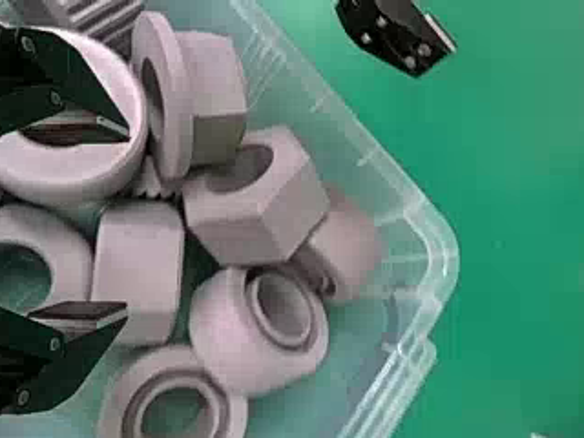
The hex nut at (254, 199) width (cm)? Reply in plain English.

I'd say 8.7 cm.

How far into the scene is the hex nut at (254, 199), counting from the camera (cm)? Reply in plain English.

The camera is 23.1 cm from the hex nut at (254, 199).

